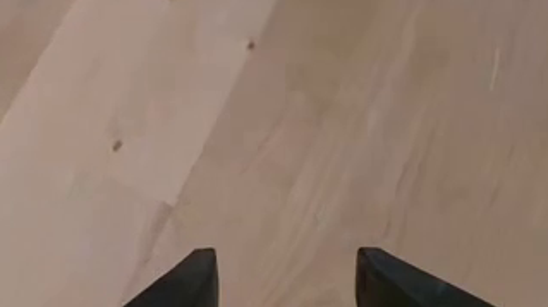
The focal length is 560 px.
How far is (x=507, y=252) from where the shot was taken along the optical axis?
0.276 meters

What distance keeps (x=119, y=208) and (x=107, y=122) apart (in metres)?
0.044

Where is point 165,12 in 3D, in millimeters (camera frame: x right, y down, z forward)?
(-57, -73, 291)

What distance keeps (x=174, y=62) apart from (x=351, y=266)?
134 millimetres

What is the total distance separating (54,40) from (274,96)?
11.6 cm

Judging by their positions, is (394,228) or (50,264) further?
(394,228)

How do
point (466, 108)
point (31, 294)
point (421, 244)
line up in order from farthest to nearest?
point (466, 108), point (421, 244), point (31, 294)

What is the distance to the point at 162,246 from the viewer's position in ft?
0.840

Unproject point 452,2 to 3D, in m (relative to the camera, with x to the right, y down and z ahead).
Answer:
(0.096, -0.082, 0.314)

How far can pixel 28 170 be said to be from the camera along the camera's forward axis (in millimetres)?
259

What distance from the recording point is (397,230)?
0.894 ft

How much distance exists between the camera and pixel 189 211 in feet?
0.862

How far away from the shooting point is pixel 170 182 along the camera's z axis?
26.6 centimetres

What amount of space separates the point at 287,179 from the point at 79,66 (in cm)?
11.9

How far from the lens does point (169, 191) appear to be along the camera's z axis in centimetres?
26.4

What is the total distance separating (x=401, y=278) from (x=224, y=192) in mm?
182

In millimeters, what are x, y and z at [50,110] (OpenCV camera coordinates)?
(-110, -21, 268)

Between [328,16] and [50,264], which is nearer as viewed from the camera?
[50,264]

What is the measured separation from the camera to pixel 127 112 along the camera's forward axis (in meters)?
0.273

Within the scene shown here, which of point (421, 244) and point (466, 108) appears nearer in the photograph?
point (421, 244)

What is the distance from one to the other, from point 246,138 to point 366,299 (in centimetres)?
18.2

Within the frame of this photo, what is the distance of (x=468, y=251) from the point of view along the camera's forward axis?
0.274m

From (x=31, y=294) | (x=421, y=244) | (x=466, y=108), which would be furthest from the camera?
(x=466, y=108)
